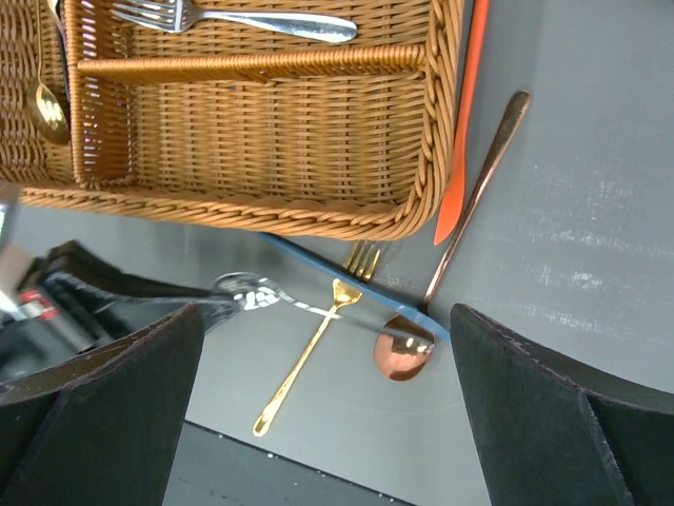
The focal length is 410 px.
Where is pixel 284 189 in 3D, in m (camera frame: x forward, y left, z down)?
(0.316, 0.040, -0.051)

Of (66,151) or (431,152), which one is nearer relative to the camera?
(431,152)

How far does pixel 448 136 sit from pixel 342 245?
12.2cm

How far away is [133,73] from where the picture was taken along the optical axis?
294 millimetres

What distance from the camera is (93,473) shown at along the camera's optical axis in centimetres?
8.0

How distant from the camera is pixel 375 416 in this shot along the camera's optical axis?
1.075 feet

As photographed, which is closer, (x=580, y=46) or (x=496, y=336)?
(x=496, y=336)

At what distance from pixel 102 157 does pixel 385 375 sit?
280 mm

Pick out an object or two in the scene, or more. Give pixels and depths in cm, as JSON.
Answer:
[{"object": "gold fork", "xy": [301, 365], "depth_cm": 34.3}, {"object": "silver spoon", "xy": [248, 292], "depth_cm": 30.4}, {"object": "silver fork", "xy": [232, 19], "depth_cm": 30.2}, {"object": "copper spoon", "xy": [401, 355], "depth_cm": 29.1}]

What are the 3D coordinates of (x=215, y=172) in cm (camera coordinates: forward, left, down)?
(33.4, 9.8, -6.8)

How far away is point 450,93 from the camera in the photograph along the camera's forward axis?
21.2cm

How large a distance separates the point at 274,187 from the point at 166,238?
0.405ft

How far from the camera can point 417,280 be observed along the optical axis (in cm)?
29.8

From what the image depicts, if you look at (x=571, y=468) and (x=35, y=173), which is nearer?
(x=571, y=468)

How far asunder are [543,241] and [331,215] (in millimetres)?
139

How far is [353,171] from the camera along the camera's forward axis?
293 millimetres

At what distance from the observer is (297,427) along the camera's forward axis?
35.5 cm

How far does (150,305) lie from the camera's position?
0.265 m
